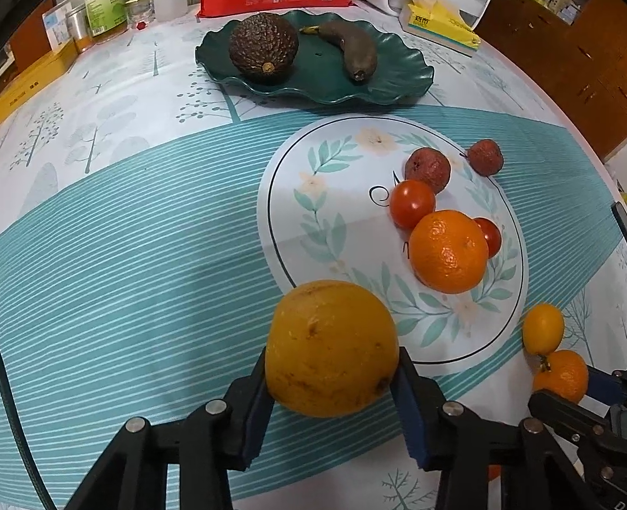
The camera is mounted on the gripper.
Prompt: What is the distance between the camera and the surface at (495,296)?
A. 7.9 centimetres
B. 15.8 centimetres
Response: B. 15.8 centimetres

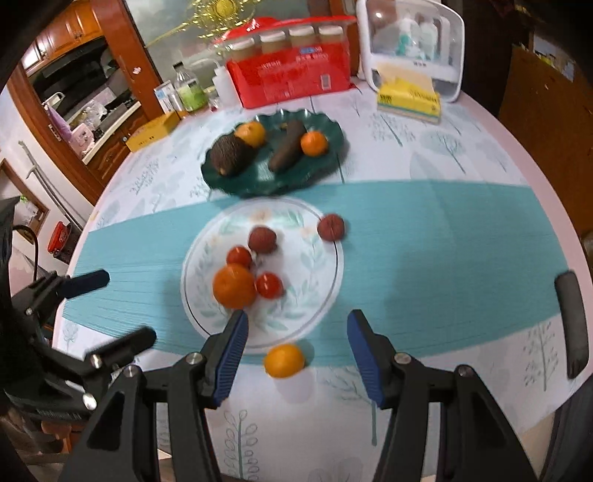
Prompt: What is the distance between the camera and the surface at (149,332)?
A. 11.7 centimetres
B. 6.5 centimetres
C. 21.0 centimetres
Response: A. 11.7 centimetres

